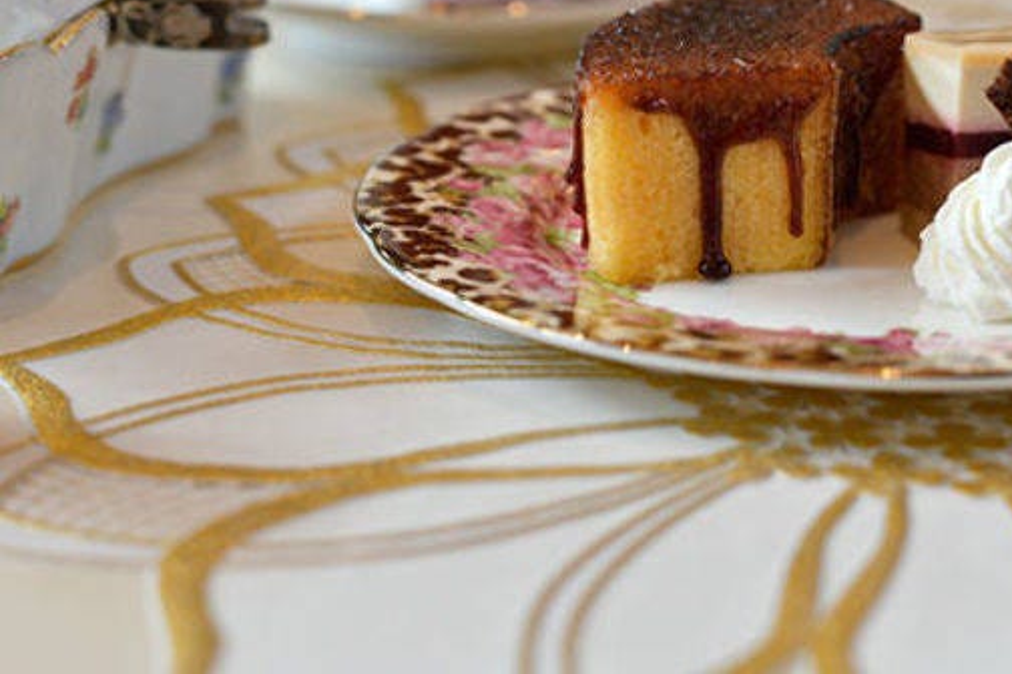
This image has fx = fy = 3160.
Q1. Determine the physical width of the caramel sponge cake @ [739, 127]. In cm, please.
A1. 5.6cm

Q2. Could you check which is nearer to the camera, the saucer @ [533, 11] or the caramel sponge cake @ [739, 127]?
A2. the caramel sponge cake

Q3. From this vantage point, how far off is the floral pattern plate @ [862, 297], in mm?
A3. 578mm

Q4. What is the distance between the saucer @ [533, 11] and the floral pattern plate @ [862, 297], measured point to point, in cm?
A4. 18.6cm

